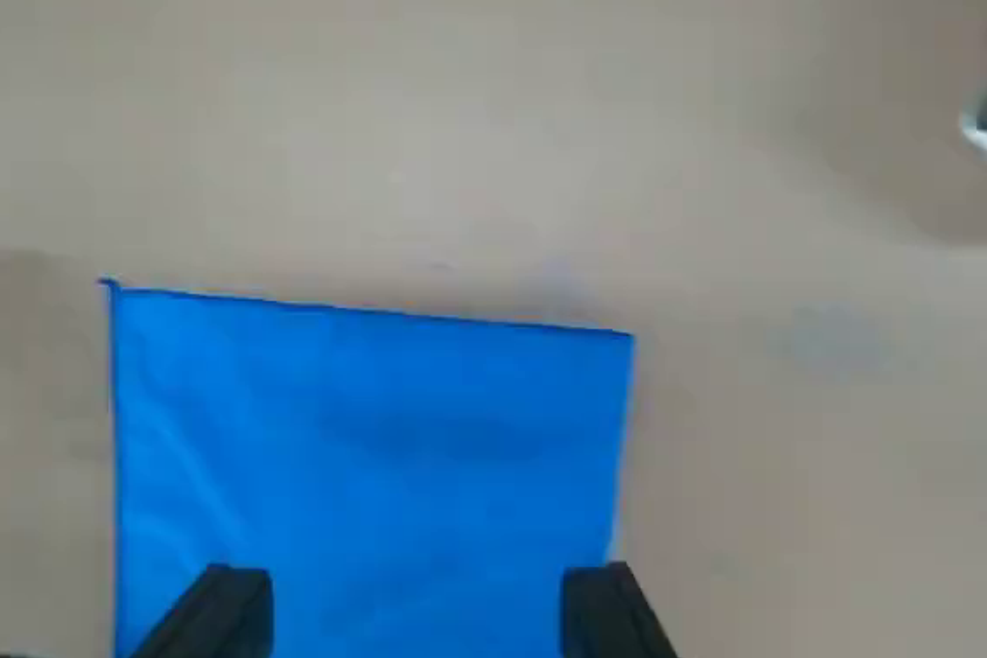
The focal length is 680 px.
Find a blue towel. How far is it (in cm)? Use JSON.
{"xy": [413, 469], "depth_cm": 51.4}
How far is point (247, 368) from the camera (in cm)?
49.7
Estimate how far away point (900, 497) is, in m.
0.54
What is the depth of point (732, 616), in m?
0.55
